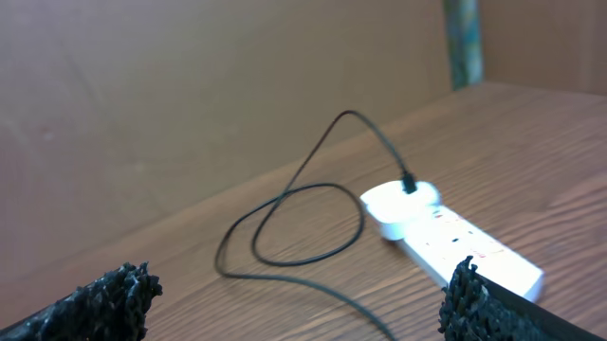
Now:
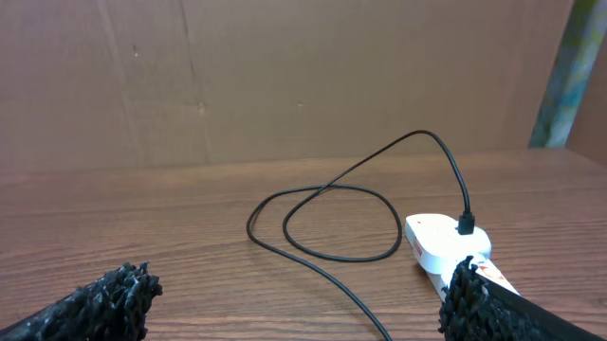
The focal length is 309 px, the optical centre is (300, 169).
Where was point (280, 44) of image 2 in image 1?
[190, 77]
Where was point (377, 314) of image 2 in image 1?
[360, 299]
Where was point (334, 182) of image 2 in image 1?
[289, 188]
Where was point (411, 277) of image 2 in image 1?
[381, 250]
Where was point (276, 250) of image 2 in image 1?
[249, 276]
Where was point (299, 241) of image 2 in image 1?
[270, 257]
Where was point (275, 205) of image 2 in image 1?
[239, 231]
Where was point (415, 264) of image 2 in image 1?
[381, 237]
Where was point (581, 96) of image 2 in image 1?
[478, 30]
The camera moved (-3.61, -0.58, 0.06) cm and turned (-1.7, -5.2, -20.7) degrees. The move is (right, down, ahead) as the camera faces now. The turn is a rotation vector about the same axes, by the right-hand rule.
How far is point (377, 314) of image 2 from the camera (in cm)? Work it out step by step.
Match in image 1: (360, 299)
Lens distortion: small
Corrected for the turn = (360, 299) rotated by (1.7, 5.2, 20.7) degrees = (339, 308)
Parallax in x = 339 − 377 = -38 px
Pixels from centre = 339 − 300 = 39 px
Depth = (focal length × move right − pixels from centre × move ahead) / parallax = (309 × (-3.61) − 39 × 0.06) / (-38) = (-1115.49 − 2.34) / (-38) = -1117.83 / (-38) = 29.4 cm
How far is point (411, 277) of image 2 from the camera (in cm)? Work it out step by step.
Match in image 1: (381, 250)
Lens distortion: small
Corrected for the turn = (381, 250) rotated by (1.7, 5.2, 20.7) degrees = (377, 271)
Parallax in x = 377 − 411 = -34 px
Pixels from centre = 377 − 300 = 77 px
Depth = (focal length × move right − pixels from centre × move ahead) / parallax = (309 × (-3.61) − 77 × 0.06) / (-34) = (-1115.49 − 4.62) / (-34) = -1120.11 / (-34) = 32.9 cm
